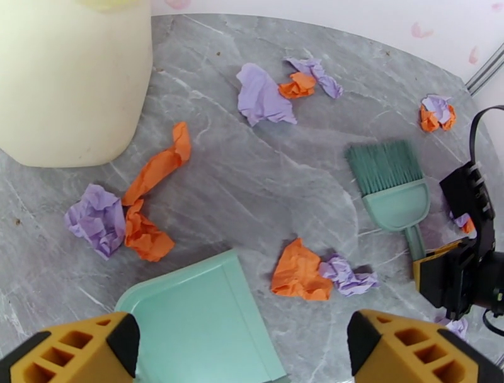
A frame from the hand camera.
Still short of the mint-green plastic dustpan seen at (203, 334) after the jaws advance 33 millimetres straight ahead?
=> yes
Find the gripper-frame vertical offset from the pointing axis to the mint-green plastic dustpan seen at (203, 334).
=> 12.3 centimetres down
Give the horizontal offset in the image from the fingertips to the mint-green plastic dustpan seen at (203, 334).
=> 4.0 centimetres to the left
